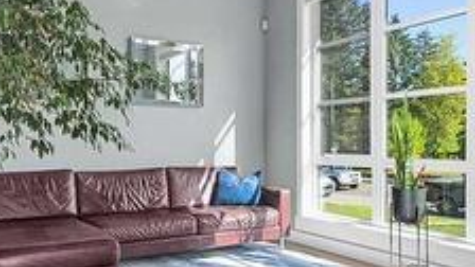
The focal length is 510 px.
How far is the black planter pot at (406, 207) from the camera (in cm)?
361.3
